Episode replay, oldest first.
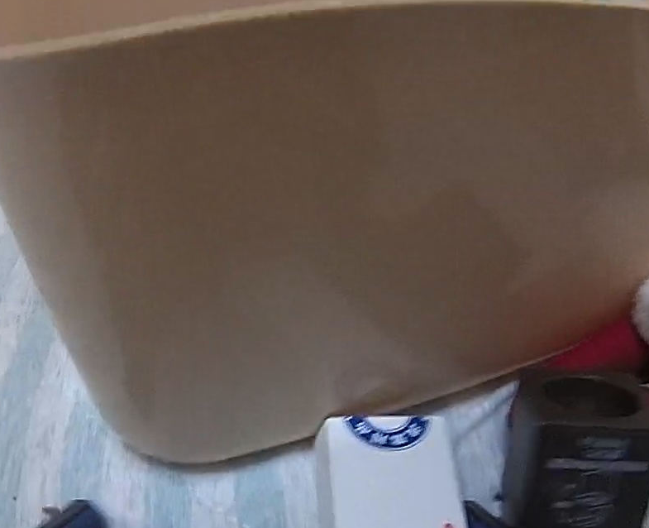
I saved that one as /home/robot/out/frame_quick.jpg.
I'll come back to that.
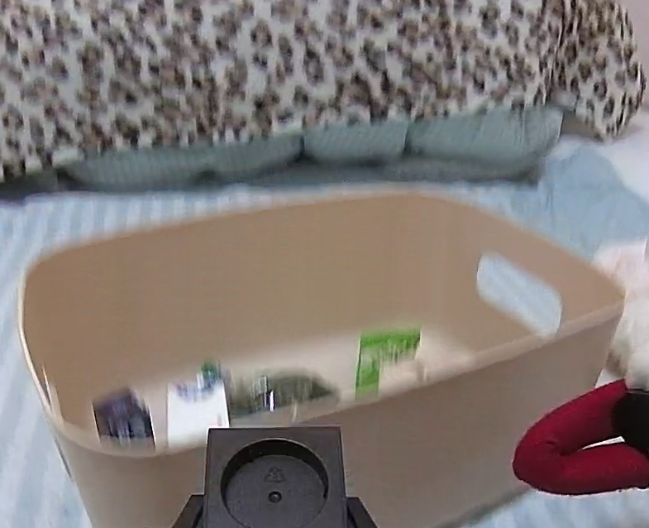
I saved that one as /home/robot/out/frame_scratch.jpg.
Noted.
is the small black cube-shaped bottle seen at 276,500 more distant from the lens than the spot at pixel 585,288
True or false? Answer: False
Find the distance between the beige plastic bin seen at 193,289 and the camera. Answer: 38.9 cm
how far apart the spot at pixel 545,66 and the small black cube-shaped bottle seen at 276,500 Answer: 79.3 cm
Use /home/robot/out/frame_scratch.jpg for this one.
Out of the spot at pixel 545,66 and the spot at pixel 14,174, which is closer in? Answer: The spot at pixel 14,174
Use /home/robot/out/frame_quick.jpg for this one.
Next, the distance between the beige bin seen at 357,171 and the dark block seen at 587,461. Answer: 7.3 cm
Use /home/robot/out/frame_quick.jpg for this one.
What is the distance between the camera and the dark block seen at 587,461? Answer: 11.3 cm
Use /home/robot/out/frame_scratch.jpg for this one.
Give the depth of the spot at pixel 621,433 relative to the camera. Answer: 18.0 cm
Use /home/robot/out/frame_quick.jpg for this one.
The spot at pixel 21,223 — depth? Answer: 11.0 cm
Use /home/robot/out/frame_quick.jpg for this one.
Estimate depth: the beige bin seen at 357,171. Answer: 10.7 cm
